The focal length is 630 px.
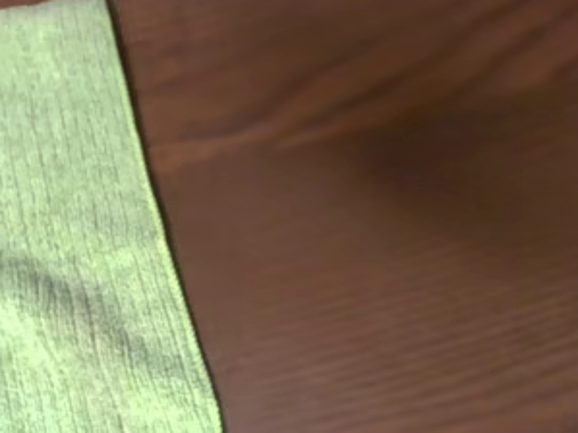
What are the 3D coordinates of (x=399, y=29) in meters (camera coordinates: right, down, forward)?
(0.056, -0.096, 0.337)

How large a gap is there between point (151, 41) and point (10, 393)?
19.6cm

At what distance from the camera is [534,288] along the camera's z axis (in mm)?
300

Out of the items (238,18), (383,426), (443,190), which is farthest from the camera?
(238,18)

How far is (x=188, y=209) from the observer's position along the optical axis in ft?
1.03

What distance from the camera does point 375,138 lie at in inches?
12.67

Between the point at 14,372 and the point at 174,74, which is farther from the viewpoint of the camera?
the point at 174,74

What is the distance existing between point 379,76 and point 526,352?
15.2cm

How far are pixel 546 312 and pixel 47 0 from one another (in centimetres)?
30.5

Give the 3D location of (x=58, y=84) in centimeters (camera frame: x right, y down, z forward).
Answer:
(-12.3, -7.1, 33.2)

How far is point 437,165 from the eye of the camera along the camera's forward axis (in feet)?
1.04

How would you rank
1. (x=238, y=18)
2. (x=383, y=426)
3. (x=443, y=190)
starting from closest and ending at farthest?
(x=383, y=426) < (x=443, y=190) < (x=238, y=18)

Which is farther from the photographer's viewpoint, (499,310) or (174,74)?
(174,74)

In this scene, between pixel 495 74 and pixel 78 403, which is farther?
pixel 495 74

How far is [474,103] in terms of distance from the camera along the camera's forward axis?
0.33 metres

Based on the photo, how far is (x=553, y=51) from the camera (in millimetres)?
331

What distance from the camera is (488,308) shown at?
0.980 ft

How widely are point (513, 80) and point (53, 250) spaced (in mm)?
246

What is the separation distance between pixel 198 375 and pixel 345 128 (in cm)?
14.3

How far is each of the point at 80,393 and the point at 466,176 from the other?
215 millimetres

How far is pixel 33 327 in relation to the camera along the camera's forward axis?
0.30m

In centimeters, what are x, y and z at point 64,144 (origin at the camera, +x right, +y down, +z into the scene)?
(-11.8, -3.8, 32.3)

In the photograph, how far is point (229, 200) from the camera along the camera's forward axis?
0.32m
